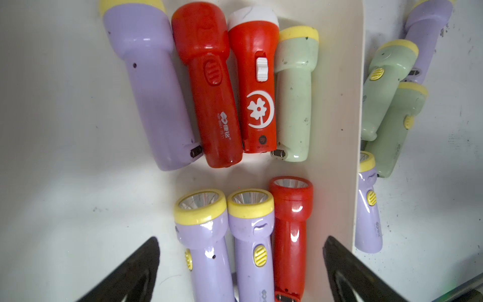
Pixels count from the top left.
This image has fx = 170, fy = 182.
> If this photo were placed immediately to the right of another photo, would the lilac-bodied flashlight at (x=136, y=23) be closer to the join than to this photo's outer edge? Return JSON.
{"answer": "yes"}
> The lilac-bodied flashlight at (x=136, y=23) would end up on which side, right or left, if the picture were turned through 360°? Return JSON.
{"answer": "left"}
